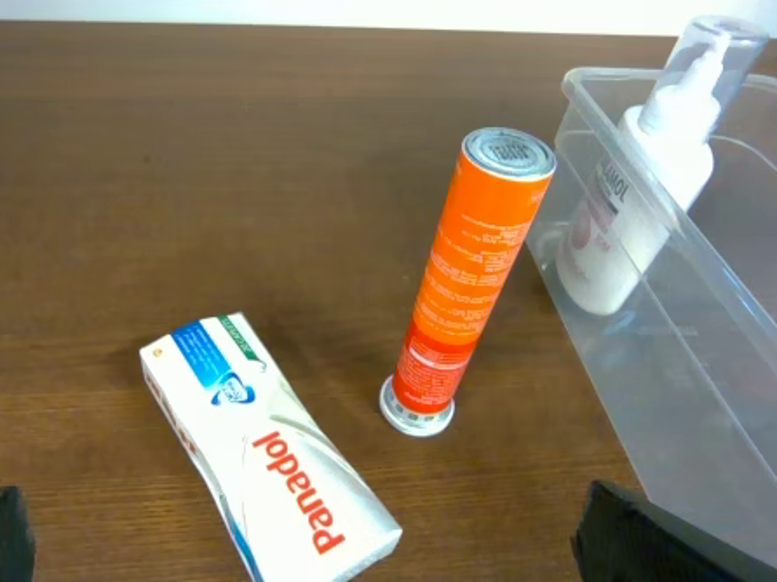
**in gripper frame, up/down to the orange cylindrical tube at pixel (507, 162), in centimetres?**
Should be 4.0 centimetres up.

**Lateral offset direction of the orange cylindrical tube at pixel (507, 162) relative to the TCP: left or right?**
Right, as far as I can tell.

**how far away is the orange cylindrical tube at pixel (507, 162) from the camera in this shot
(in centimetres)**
Depth: 16.0 centimetres.

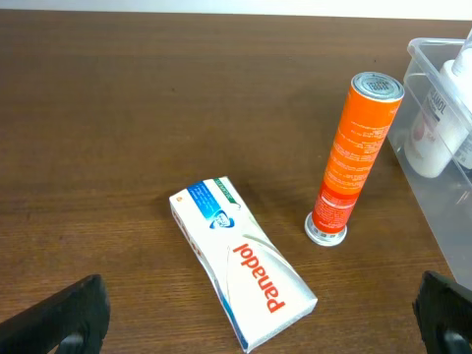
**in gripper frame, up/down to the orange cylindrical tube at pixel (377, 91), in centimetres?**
Should be 4.1 centimetres up.

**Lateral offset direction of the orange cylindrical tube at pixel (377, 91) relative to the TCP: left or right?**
Right, as far as I can tell.

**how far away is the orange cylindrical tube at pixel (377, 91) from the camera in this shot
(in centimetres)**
Depth: 16.0 centimetres.

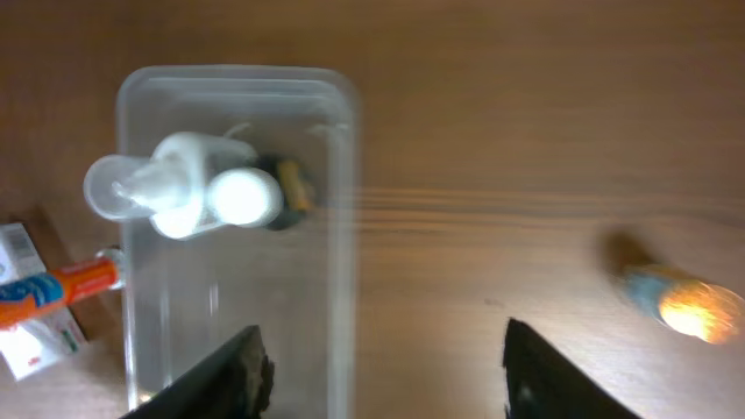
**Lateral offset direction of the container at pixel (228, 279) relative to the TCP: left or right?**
Left, as far as I can tell.

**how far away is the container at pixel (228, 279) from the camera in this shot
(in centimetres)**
Depth: 32.5 centimetres.

